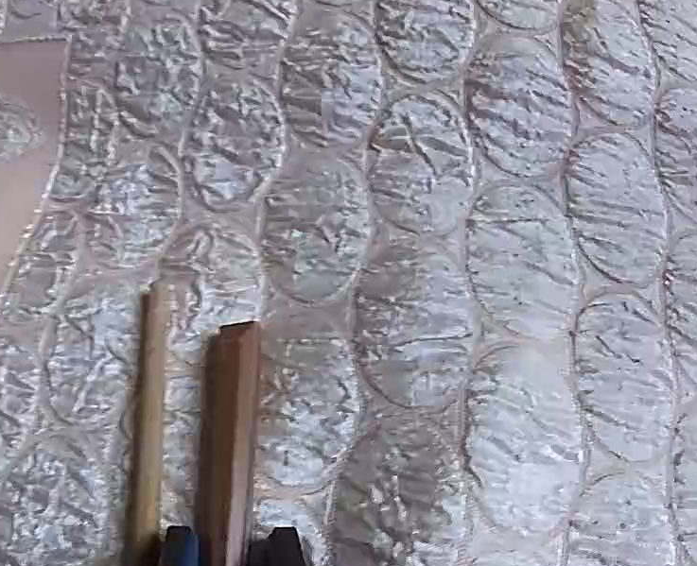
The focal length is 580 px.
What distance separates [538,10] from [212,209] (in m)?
0.12

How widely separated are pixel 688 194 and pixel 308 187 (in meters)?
0.11

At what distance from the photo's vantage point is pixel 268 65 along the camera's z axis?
17.1 centimetres

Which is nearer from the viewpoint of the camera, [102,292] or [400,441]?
[400,441]

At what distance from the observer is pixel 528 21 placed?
16.4 cm

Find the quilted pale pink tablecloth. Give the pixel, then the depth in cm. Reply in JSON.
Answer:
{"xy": [498, 197], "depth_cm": 15.8}

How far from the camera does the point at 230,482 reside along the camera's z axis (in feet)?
0.39

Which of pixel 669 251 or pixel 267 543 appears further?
pixel 669 251

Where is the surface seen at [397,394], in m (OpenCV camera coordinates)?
(0.012, 0.026, 0.136)

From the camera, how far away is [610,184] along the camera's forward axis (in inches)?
6.12

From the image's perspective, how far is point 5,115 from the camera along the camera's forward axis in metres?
0.18

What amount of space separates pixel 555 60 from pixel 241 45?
9.6cm

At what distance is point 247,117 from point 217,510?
114mm

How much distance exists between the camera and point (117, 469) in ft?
0.41

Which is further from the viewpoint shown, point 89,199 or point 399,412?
point 89,199

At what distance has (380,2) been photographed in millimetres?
168

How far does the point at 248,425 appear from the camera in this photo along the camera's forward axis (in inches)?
5.05

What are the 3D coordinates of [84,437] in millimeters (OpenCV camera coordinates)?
(-64, 37, 129)

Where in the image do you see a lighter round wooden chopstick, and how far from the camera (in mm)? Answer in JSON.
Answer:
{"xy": [149, 404], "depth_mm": 133}
